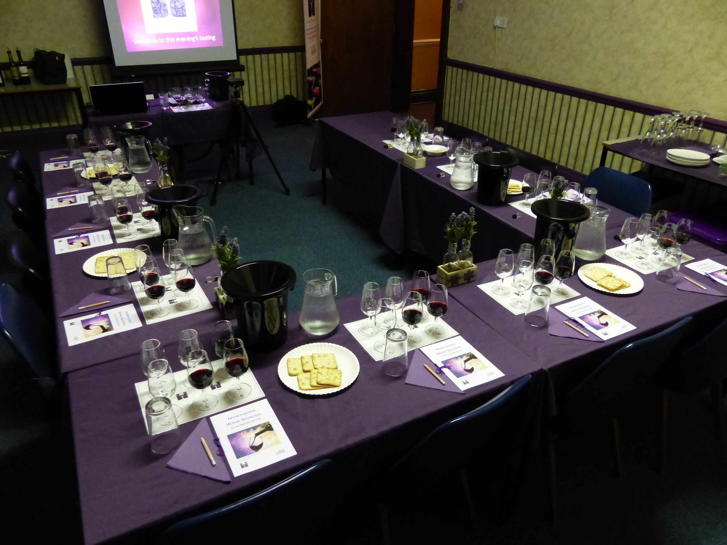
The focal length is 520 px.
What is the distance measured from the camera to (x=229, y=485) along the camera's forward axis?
49.5 inches

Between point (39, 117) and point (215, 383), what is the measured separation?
612 cm

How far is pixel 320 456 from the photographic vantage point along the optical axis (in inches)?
52.9

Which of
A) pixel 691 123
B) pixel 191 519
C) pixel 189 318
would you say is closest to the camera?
pixel 191 519

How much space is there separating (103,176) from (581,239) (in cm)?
252

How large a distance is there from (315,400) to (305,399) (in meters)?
0.03

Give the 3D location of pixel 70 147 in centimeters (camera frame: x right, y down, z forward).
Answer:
(-201, -85, 356)

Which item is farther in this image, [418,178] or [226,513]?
[418,178]

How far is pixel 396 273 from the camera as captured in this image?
3.54 m

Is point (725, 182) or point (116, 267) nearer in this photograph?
point (116, 267)

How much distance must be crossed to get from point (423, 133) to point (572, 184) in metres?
1.33

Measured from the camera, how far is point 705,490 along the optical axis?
207cm

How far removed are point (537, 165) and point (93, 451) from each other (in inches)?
129

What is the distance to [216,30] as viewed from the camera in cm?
649

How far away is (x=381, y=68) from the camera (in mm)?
6938

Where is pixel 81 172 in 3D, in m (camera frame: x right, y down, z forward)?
(-1.68, -0.60, 3.11)

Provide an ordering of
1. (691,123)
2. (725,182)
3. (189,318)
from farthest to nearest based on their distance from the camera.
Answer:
(691,123), (725,182), (189,318)

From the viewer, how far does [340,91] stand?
687 centimetres

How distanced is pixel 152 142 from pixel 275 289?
135 inches

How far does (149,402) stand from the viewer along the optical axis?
55.4 inches

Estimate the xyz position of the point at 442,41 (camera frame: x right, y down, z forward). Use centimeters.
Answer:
(92, -270, 607)

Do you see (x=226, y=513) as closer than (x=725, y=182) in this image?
Yes

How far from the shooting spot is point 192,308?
1922 mm
